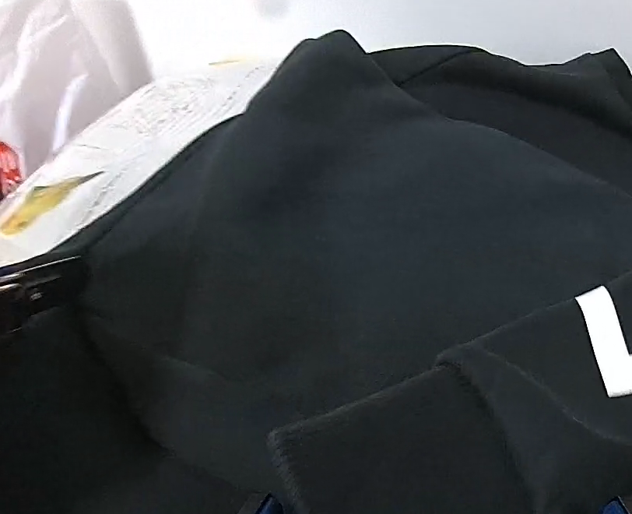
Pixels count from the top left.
* **distant one of pixel (445, 383), pixel (158, 81):** Pixel (158, 81).
* **closest between pixel (390, 58) and pixel (197, 78):** Pixel (390, 58).
* **pixel (562, 134) z distance from camera:** 22 cm.
* **pixel (594, 83) depth:** 24 cm.
* **pixel (497, 65) depth from viewpoint:** 26 cm.
* **straight-line distance pixel (445, 383) to pixel (594, 83):** 23 cm.
